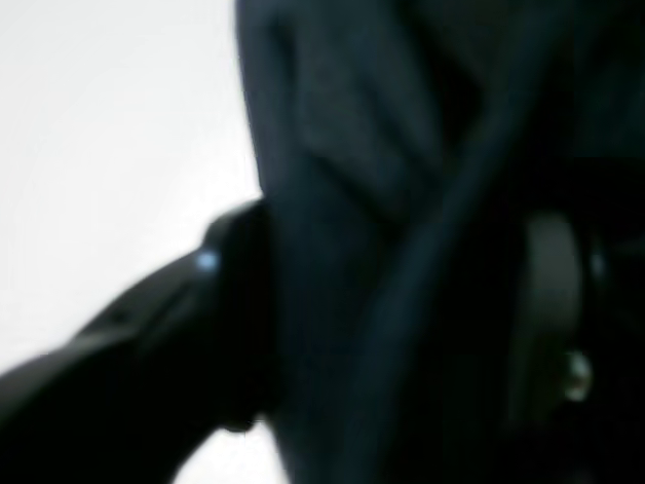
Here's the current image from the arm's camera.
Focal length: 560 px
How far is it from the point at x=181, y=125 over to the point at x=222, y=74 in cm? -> 2.1 centimetres
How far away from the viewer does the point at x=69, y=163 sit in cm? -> 19.2 centimetres
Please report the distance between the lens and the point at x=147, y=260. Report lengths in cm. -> 18.2 centimetres
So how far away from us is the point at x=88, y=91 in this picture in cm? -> 18.3 centimetres
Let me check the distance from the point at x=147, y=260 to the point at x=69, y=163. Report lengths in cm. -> 4.2 centimetres
